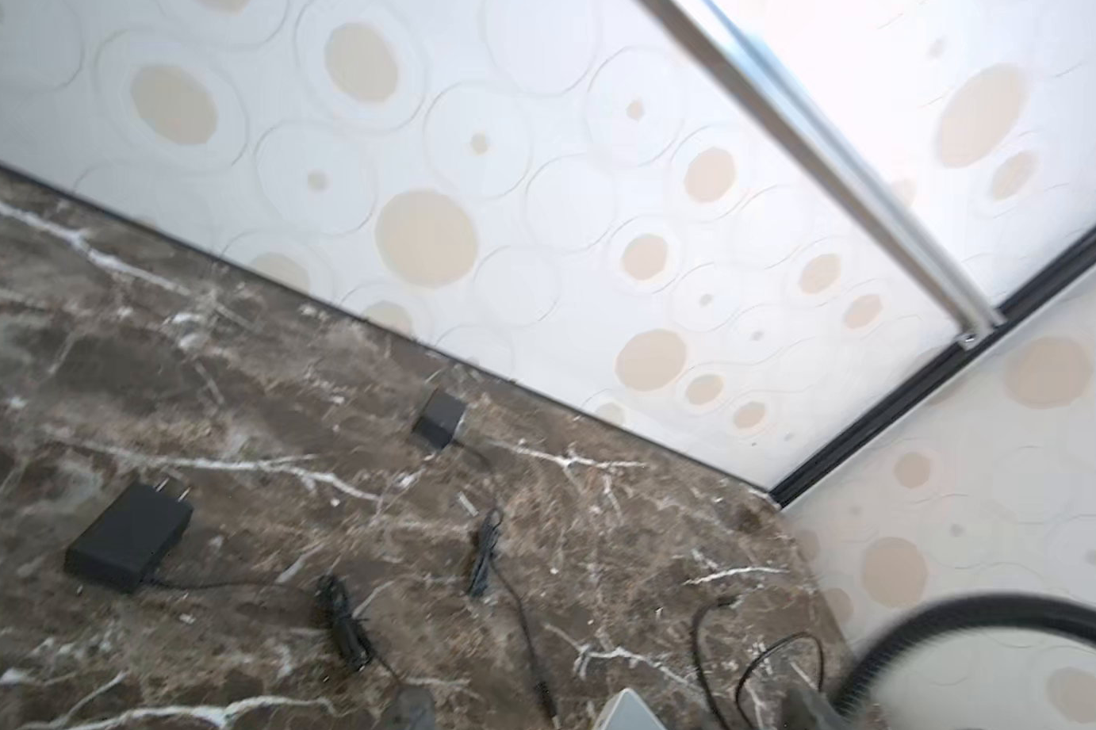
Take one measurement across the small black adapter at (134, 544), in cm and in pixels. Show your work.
Real size ≈ 4.1 cm
Opposite edges: (103, 513), (156, 566)
Apparent size = √((156 - 103)² + (566 - 513)²) = 75 px
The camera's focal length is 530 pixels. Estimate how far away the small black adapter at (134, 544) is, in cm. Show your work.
Depth = focal length · real size / apparent size = 530 · 4.1 / 75 = 29.0 cm
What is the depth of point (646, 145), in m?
0.55
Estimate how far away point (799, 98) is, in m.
0.52
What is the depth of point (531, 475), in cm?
59.0
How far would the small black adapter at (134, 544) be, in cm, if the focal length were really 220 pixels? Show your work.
Depth = focal length · real size / apparent size = 220 · 4.1 / 75 = 12.0 cm
